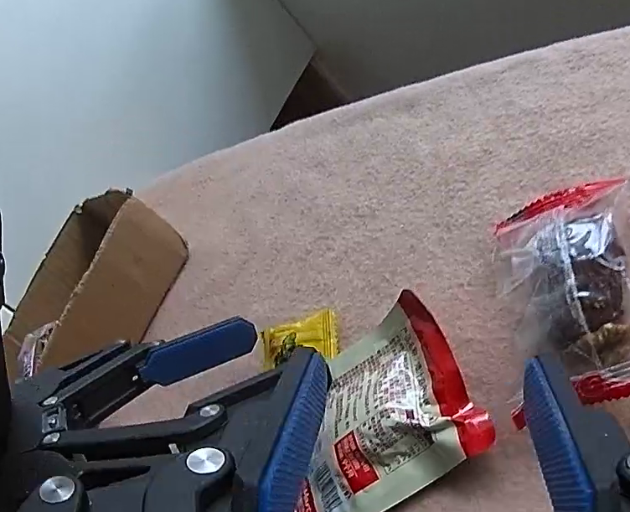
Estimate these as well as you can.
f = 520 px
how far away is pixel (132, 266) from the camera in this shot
34.6 centimetres.
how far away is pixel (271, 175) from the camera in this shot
35.8 centimetres.
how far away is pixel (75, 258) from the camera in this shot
46.5 centimetres.
